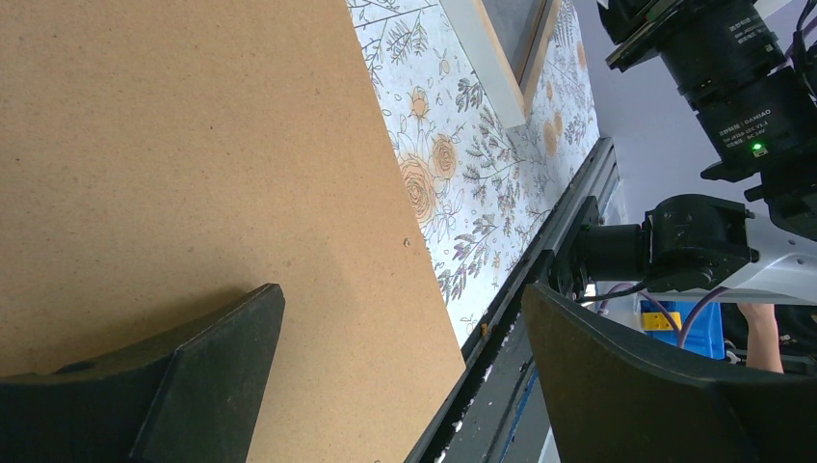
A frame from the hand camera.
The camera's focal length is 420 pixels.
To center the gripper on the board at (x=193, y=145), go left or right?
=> Left.
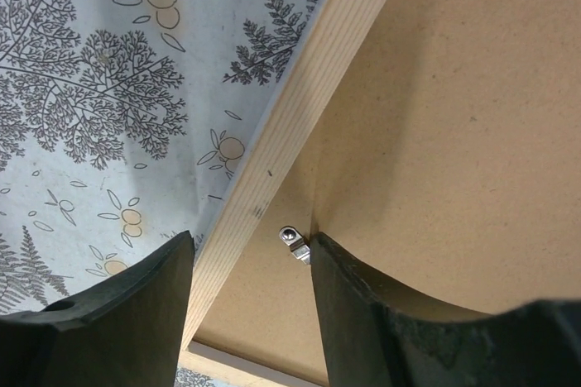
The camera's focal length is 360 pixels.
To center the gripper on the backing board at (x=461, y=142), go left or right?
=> Right.
